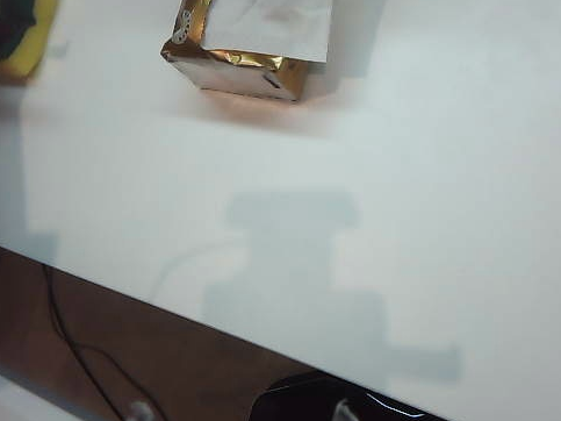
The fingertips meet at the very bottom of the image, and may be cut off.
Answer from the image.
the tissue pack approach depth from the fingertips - 29.2 cm
